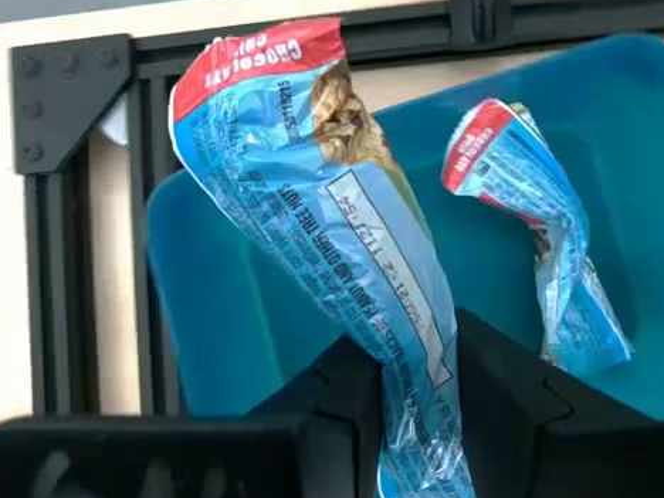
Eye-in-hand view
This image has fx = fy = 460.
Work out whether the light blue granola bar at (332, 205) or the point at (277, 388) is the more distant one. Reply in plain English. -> The point at (277, 388), I'd say.
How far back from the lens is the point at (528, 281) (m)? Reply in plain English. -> It's about 0.199 m away.
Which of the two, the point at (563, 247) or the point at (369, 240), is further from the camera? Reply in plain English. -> The point at (563, 247) is farther.
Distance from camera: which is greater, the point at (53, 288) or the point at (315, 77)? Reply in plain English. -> The point at (53, 288).
